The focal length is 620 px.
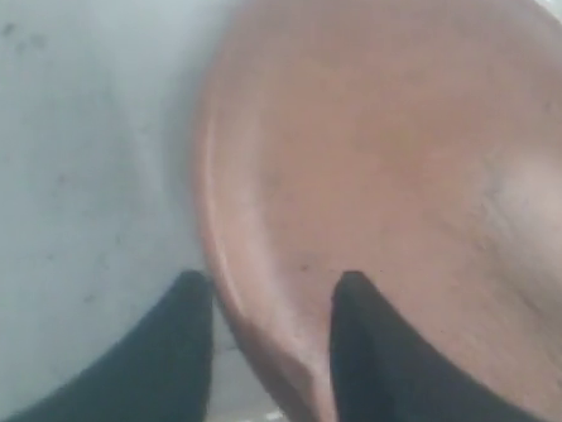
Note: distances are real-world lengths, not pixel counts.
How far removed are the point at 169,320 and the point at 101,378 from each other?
0.020 metres

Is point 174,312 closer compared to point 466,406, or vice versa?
point 466,406

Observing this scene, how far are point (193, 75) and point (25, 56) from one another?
40 mm

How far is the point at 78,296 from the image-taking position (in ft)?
0.507

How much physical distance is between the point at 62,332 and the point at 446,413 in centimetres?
11.0

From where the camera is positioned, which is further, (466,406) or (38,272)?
(38,272)

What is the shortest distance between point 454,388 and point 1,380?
0.114 metres

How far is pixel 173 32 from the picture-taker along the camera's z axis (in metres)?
0.153

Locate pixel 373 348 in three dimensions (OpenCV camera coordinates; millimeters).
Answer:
(14, 21, 99)

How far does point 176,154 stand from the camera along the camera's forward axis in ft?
0.518

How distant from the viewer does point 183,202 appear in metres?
0.161

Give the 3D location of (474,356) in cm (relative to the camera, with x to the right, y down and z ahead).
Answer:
(4.3, 3.2, 14.2)

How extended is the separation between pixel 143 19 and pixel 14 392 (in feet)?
0.309

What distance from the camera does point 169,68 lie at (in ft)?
0.505

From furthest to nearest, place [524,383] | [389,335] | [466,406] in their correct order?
[524,383]
[389,335]
[466,406]

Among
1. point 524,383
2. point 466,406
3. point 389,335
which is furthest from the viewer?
point 524,383

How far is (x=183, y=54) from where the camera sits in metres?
0.155

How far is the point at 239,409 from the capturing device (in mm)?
176

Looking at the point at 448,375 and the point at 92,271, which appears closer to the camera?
the point at 448,375

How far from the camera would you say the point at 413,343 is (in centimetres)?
9.2

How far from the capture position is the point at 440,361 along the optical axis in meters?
0.086

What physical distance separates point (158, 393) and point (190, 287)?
2.7 cm

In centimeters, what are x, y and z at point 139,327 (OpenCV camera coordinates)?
(-2.1, 1.7, 9.4)
